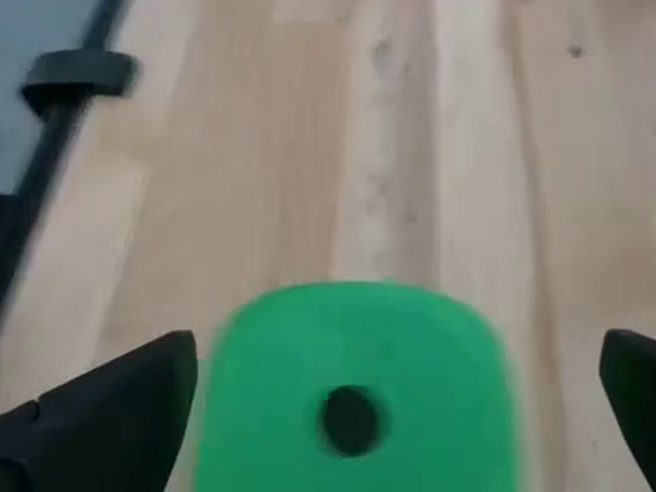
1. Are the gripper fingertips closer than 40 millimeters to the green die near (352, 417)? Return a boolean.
true
